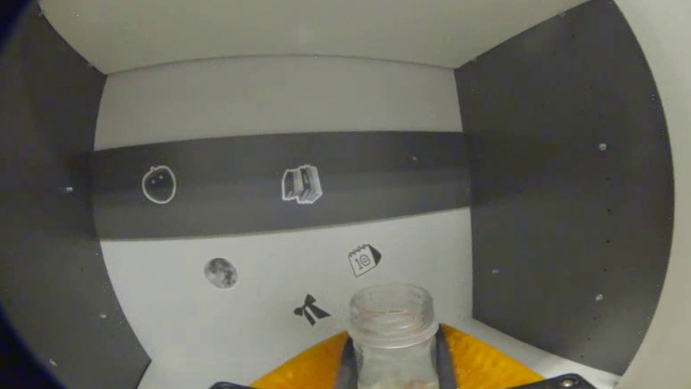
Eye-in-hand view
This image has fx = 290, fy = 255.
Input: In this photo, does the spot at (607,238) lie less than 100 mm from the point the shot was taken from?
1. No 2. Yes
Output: 1
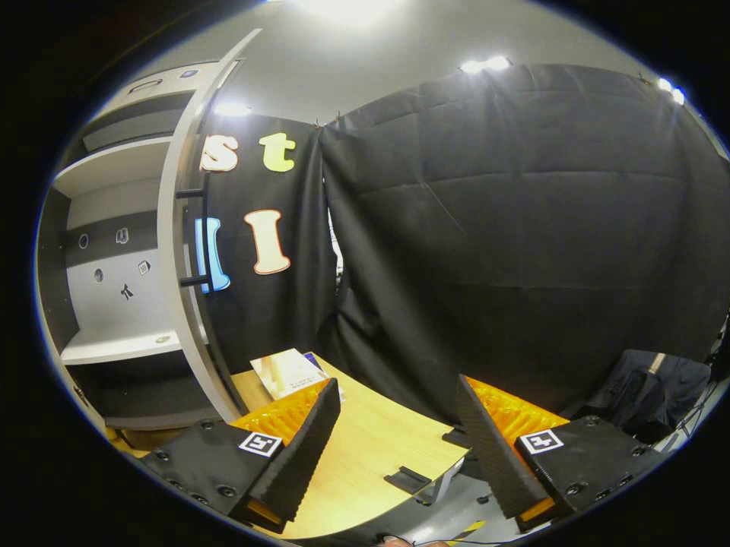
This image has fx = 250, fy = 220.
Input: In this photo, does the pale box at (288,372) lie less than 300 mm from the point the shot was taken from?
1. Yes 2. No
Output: 2
